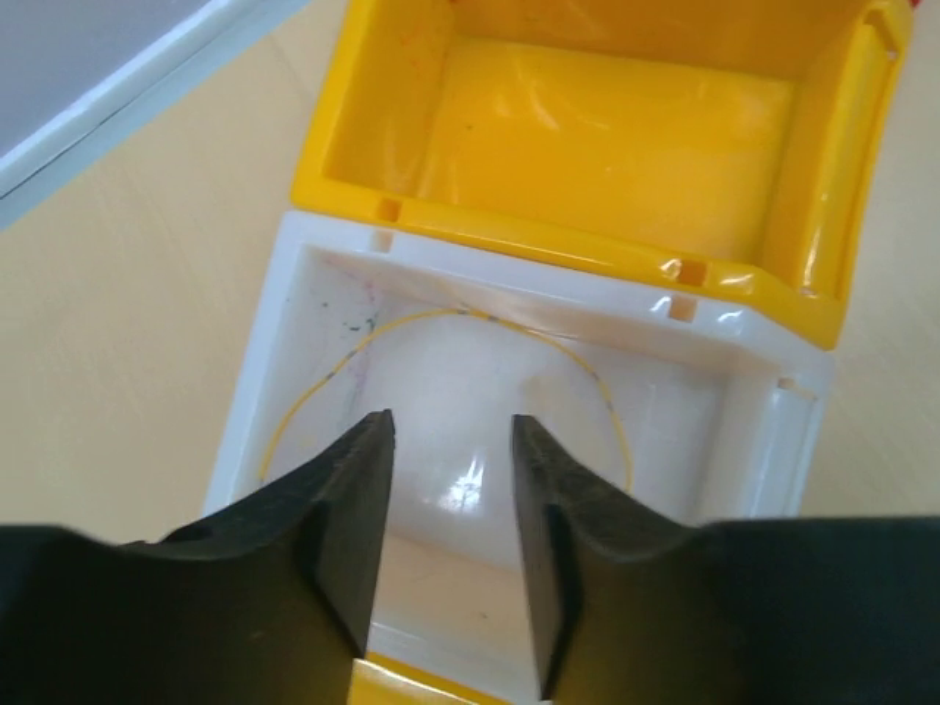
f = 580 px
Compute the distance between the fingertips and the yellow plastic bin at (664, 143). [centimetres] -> about 15.8 centimeters
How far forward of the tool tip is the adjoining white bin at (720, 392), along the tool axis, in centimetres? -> about 4.7 centimeters
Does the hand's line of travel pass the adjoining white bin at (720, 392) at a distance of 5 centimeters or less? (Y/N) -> N
